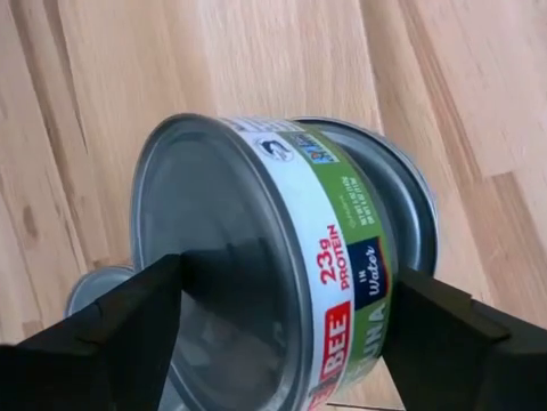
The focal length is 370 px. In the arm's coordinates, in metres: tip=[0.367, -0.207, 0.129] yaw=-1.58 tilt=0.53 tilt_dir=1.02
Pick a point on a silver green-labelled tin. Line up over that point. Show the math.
Silver green-labelled tin: pixel (259, 263)
Where the gripper would land: (278, 269)
Offset right in the image ≈ 0.006 m, after correcting for the viewing angle (in raw pixels, the point is left of the landing spot)
Offset up in the image ≈ 0.008 m
Image right, in the arm's axes = (cos(yaw), sin(yaw)) = (cos(-1.58), sin(-1.58)) = (-0.009, -1.000)
Image up, in the arm's axes = (-sin(yaw), cos(yaw)) = (1.000, -0.009)
Move = offset right × image right + offset up × image up = 0.006 × (-0.009, -1.000) + 0.008 × (1.000, -0.009) = (0.008, -0.006) m
Target = tip + move = (0.367, -0.207) + (0.008, -0.006) = (0.375, -0.213) m
Length of the move = √(0.008² + (-0.006)²) = 0.010 m
Lined up already (within 0.02 m)? 0.010 < 0.02, so yes
